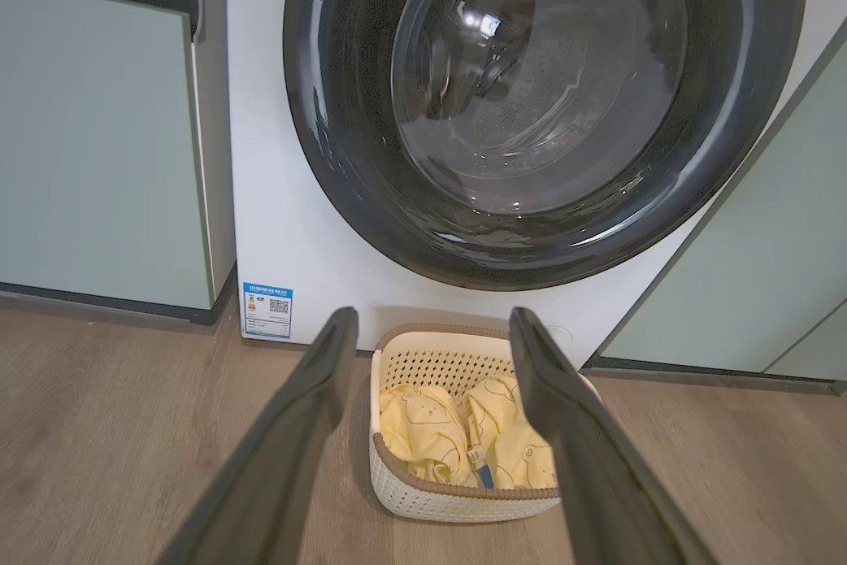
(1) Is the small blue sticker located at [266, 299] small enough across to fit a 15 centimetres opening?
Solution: yes
